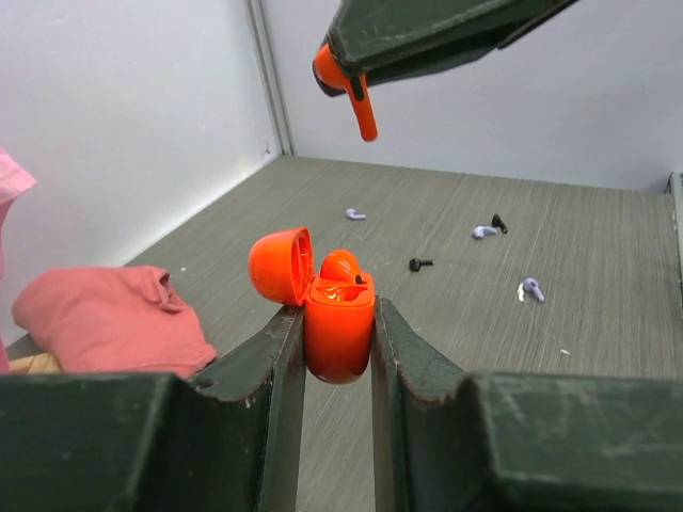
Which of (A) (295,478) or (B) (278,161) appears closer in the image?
(A) (295,478)

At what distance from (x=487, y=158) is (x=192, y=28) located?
556mm

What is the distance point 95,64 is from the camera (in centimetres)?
58.2

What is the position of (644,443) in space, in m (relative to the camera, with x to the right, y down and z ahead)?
(0.023, 0.014, 0.031)

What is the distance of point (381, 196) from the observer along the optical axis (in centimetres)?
70.4

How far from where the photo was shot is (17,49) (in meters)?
0.504

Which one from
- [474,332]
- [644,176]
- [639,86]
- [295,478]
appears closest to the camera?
[295,478]

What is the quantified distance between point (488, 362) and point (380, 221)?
0.295 metres

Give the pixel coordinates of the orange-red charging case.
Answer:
(339, 336)

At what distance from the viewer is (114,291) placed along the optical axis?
1.608 feet

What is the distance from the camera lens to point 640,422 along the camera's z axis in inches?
1.26

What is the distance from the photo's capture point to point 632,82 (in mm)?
587

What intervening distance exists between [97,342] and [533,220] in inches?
22.20

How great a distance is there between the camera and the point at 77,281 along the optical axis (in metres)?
0.482

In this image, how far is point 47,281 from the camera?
1.565 ft

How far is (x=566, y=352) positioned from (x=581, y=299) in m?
0.084

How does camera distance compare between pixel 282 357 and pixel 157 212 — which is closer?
pixel 282 357

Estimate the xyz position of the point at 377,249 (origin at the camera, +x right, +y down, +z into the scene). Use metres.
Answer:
(0.049, -0.012, 0.583)
